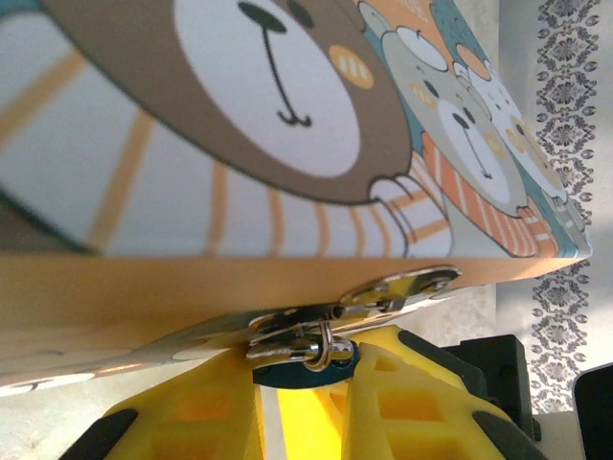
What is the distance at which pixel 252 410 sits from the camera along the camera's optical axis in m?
0.064

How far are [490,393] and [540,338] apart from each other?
54.1 cm

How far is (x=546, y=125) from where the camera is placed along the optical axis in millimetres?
552

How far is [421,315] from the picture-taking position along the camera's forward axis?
1.186ft

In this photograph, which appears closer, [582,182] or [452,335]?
[452,335]

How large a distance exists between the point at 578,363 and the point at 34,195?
0.712 meters

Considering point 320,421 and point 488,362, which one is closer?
point 320,421

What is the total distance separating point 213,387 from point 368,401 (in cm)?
2.9

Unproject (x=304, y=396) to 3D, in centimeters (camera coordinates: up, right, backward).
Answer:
(-4.7, 0.1, -10.8)

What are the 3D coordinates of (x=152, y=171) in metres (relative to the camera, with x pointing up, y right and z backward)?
(0.005, -0.013, -0.032)

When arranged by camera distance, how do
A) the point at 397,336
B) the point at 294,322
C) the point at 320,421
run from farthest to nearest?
the point at 397,336
the point at 320,421
the point at 294,322

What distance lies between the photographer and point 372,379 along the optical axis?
0.076 metres

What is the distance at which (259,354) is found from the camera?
0.254ft

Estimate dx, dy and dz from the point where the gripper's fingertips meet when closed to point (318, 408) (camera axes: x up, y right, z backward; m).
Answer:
(-0.015, 0.004, -0.011)

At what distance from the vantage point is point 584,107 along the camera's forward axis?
52.1 centimetres

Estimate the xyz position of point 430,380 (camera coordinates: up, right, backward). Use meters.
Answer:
(-0.029, 0.026, -0.075)

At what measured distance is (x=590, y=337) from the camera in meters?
0.542

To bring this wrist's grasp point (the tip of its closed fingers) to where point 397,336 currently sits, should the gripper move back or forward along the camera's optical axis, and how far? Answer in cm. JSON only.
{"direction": "forward", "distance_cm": 3.4}

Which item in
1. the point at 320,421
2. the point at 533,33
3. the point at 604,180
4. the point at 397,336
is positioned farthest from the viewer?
the point at 533,33

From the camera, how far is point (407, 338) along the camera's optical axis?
0.129 metres

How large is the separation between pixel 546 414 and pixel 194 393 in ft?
0.477

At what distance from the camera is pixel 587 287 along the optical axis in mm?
539

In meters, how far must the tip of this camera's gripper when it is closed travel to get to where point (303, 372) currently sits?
0.012

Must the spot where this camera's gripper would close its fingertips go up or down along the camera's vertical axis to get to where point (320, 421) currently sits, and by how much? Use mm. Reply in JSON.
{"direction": "down", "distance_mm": 18}
